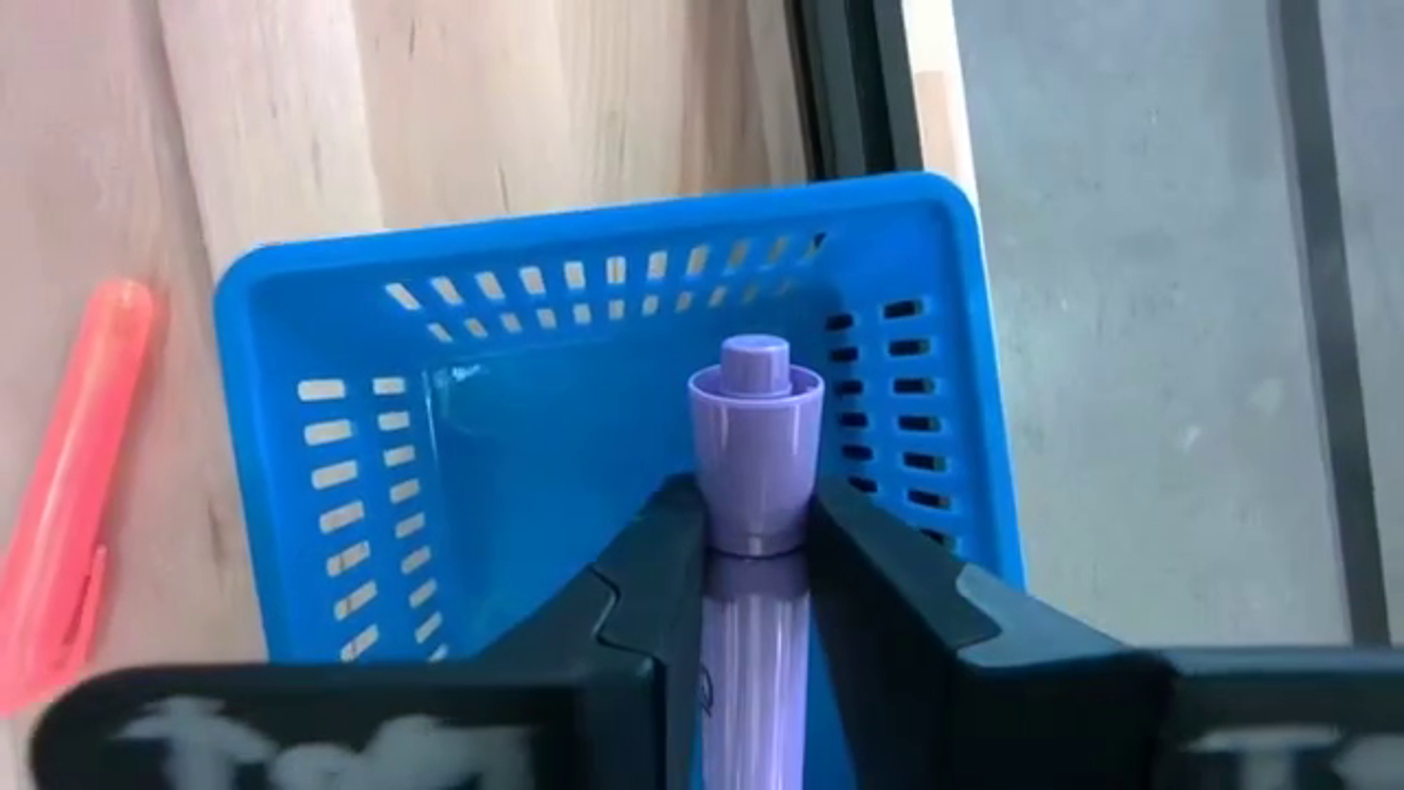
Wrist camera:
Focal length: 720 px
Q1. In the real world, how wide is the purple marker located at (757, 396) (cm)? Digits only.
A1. 1.6

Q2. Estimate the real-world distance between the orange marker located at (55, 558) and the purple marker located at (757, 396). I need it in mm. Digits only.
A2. 151

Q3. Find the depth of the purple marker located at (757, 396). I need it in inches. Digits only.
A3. 3.6

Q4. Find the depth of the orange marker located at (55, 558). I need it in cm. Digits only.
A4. 14.4

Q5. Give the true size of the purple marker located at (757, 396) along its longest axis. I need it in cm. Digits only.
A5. 2.9

